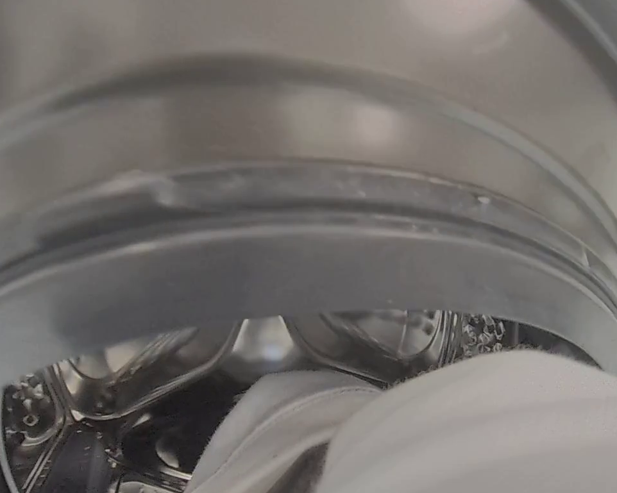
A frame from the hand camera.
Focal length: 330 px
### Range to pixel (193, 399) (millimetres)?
370 mm

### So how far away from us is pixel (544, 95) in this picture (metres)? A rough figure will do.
0.06 m

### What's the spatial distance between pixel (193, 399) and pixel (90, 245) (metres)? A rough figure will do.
0.38 m

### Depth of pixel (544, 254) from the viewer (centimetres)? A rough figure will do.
7 cm

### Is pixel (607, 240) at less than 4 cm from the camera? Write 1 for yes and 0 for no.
0

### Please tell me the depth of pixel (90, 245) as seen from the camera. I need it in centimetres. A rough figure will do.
5 cm

